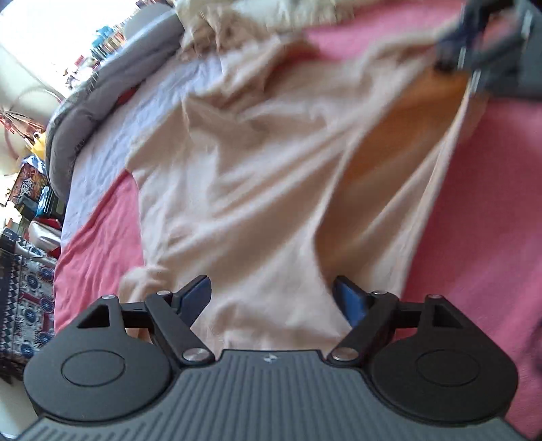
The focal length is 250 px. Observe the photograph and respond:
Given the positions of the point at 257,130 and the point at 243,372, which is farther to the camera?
the point at 257,130

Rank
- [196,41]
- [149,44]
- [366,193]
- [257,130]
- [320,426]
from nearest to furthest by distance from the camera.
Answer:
[320,426] < [366,193] < [257,130] < [196,41] < [149,44]

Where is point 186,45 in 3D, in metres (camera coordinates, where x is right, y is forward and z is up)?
(-0.219, 0.506, 0.447)

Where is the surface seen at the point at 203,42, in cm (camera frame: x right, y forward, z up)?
(-16.7, 49.0, 43.3)

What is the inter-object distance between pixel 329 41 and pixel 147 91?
543 mm

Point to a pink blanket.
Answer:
[491,210]

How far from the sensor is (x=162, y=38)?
0.606 meters

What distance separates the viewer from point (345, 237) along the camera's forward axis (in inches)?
6.35

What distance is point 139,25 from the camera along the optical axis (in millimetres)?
1018

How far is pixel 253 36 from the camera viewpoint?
41.5 centimetres

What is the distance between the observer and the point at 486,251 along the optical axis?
118 mm

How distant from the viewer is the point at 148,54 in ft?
2.031

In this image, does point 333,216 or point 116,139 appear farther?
point 116,139

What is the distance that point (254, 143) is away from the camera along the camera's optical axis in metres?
0.239

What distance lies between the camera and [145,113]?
1.662 ft

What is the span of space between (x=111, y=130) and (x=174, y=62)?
0.284 metres

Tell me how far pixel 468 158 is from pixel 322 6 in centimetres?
39.5

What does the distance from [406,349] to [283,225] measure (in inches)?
5.21
